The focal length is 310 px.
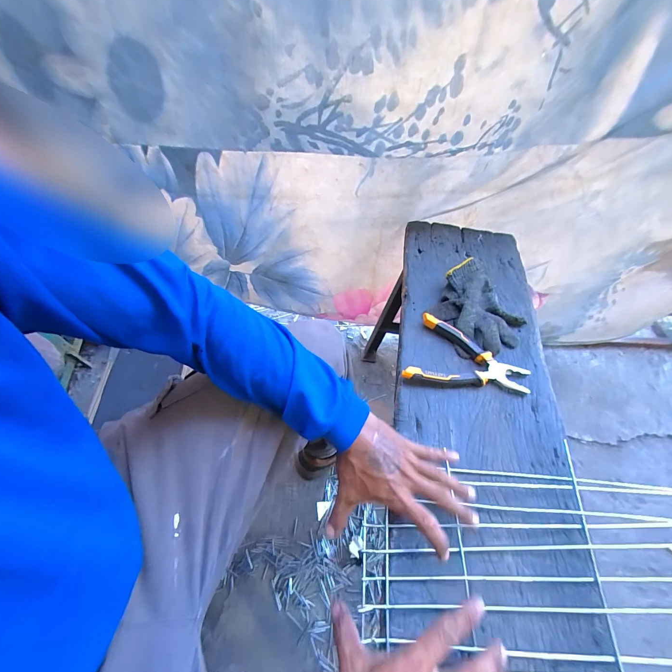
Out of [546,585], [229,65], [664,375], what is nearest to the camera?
[546,585]

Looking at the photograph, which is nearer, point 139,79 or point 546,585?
point 546,585

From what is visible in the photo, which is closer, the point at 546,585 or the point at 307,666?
the point at 546,585

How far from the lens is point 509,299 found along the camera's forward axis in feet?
2.027

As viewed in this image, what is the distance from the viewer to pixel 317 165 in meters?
0.550

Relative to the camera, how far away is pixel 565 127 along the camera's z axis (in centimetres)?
57.5

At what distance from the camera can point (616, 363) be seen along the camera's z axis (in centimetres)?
100.7

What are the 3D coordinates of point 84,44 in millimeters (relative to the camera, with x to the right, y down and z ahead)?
(-336, -388, 416)

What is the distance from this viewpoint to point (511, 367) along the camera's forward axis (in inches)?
19.66

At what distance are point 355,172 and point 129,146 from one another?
37.7cm

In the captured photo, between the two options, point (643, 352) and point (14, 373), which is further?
point (643, 352)

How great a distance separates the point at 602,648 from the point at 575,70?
0.762 meters

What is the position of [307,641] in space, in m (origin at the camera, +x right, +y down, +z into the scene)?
(-0.057, 0.604, 0.604)

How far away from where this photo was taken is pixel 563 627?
0.335 metres

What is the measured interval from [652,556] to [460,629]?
807 millimetres

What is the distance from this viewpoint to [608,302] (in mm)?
882

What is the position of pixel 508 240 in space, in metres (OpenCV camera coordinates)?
(0.394, -0.219, 0.718)

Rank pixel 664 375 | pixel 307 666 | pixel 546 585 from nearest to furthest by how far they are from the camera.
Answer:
pixel 546 585 < pixel 307 666 < pixel 664 375

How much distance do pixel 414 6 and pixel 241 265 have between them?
1.740 ft

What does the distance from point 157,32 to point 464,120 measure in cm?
45.7

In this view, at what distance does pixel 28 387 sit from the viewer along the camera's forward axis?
0.205 metres

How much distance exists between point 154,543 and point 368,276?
2.335 ft

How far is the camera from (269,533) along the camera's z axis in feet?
2.319
